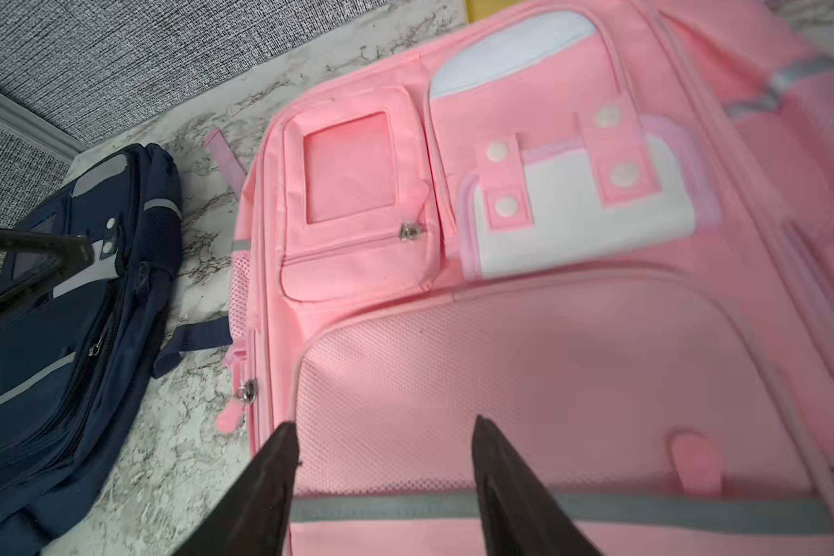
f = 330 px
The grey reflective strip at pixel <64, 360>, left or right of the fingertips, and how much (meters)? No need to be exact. left 0.32
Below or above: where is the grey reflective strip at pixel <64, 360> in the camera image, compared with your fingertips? above
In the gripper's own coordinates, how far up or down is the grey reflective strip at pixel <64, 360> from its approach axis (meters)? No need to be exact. down 0.14
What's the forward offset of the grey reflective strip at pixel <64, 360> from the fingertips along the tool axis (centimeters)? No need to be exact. 18
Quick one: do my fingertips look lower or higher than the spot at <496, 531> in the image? higher
